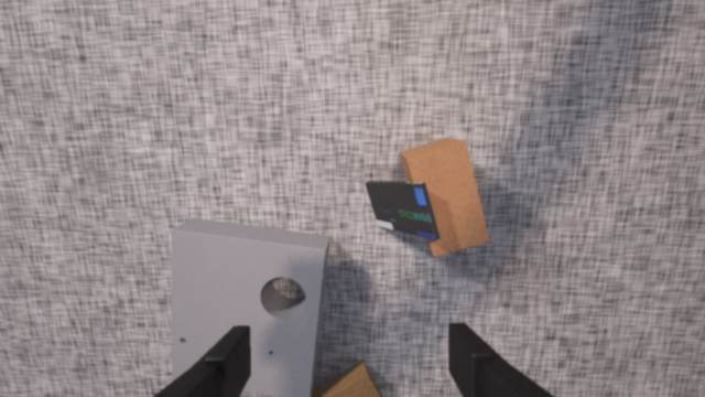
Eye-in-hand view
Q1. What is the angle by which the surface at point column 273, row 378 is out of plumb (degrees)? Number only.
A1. 90

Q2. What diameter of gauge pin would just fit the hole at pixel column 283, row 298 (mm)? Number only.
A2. 41

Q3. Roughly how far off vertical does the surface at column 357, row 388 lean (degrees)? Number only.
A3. 75

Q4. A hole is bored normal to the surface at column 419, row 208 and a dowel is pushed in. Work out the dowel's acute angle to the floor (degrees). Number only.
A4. 29

